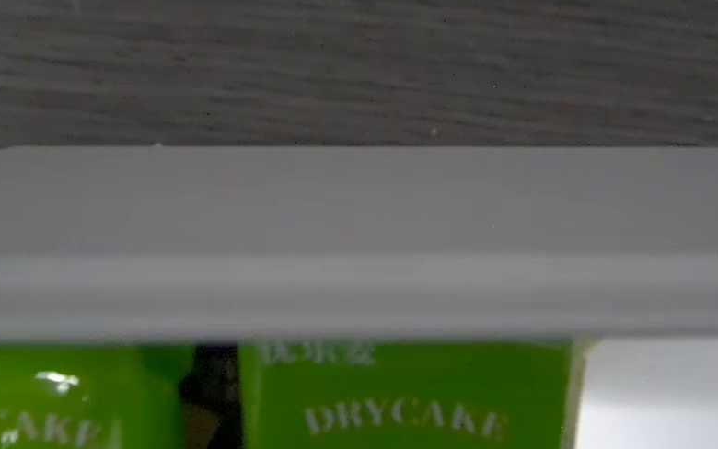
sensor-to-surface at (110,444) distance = 0.081 m
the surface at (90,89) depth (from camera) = 0.102 m
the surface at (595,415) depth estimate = 0.113 m
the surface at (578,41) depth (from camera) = 0.097 m
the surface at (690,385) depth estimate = 0.111 m
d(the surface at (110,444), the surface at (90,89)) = 0.053 m
